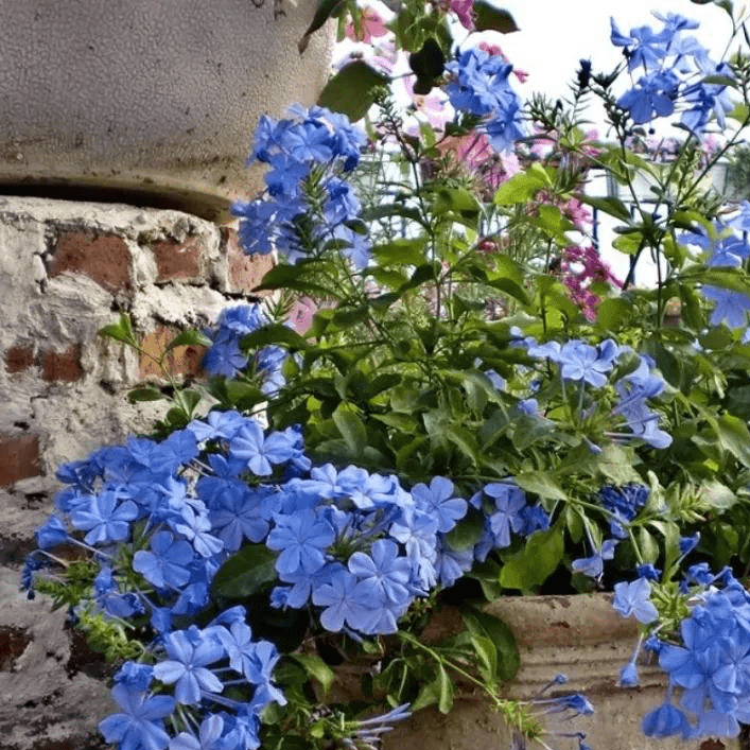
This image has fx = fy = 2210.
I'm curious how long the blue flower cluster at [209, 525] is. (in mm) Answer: 228 millimeters.
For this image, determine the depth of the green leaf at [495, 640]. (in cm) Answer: 110.7 centimeters.
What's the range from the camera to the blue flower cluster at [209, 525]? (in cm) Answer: 104.5 centimeters.
